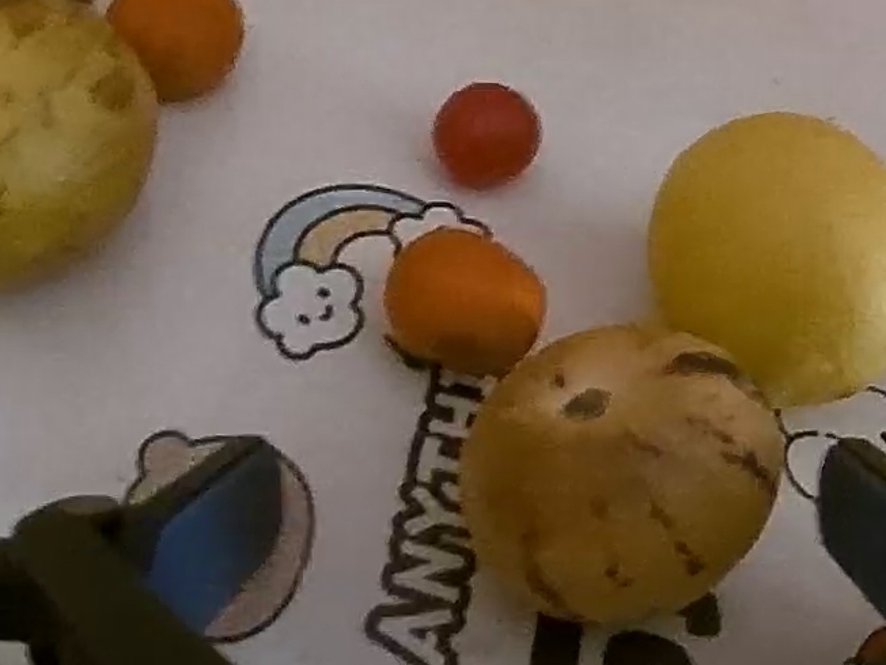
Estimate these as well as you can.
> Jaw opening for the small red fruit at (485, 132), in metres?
0.024 metres
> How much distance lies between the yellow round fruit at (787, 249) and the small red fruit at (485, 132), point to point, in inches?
3.0 inches
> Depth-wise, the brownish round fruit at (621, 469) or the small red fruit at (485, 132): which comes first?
The brownish round fruit
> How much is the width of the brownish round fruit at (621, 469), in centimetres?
4.8 centimetres
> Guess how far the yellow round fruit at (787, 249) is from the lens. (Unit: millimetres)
179 millimetres
